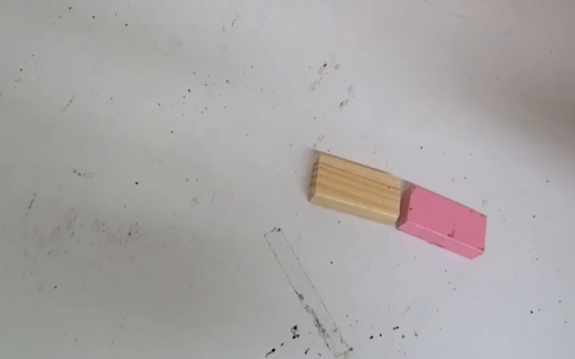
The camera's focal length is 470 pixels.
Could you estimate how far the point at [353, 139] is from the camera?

The distance from the camera to the point at [353, 139] is 34.5cm.

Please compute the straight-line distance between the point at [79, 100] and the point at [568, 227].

The point at [568, 227] lies at a distance from the point at [79, 100] of about 36.4cm.

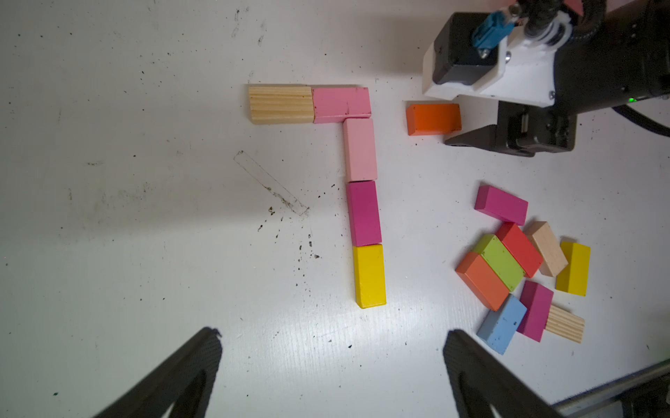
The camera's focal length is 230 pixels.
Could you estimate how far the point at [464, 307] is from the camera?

The distance from the camera to the point at [464, 307] is 27.1cm.

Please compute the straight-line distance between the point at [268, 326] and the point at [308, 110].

The point at [308, 110] lies at a distance from the point at [268, 326] of about 20.1cm.

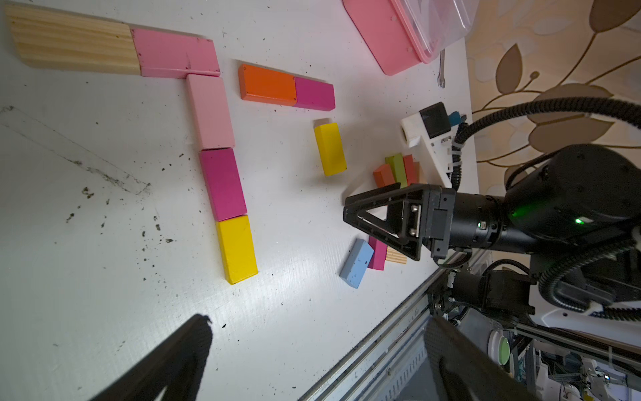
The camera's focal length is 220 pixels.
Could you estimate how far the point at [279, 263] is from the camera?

The distance from the camera to the point at [279, 263] is 25.6cm.

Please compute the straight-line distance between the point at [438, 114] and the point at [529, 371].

The point at [529, 371] lies at a distance from the point at [438, 114] of about 118.2cm.

